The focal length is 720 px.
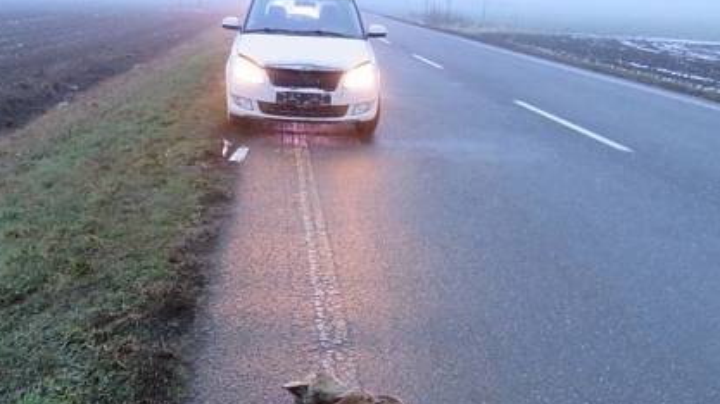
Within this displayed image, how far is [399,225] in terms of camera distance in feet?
18.7

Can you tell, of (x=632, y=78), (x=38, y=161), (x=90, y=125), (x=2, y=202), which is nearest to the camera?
(x=2, y=202)

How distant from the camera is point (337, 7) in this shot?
1017cm

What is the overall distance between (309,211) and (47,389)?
3063 millimetres

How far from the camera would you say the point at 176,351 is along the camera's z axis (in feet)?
11.5

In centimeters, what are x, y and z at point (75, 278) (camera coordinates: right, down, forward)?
(-178, 48, 442)

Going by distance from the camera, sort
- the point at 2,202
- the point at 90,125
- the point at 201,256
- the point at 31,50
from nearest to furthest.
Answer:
the point at 201,256, the point at 2,202, the point at 90,125, the point at 31,50

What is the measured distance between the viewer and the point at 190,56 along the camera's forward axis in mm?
21554

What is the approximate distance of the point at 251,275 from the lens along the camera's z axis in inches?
178

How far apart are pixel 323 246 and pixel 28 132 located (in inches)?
316

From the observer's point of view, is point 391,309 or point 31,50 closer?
point 391,309

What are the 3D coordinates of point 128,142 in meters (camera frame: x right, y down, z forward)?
(-2.90, -0.74, 8.91)

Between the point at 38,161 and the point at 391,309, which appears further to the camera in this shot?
the point at 38,161

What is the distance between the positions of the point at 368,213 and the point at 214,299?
2.05 meters

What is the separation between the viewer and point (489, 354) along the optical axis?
12.0 ft

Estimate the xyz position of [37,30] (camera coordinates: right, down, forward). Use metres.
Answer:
(-17.10, -9.09, 37.68)

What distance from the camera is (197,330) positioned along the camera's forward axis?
3766 mm

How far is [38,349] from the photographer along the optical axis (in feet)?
11.5

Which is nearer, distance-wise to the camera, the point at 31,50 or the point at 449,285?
the point at 449,285

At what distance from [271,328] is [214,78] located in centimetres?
1190

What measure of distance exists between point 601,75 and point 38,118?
13615 mm

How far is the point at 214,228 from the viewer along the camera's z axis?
17.7ft

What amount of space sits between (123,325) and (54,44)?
1126 inches
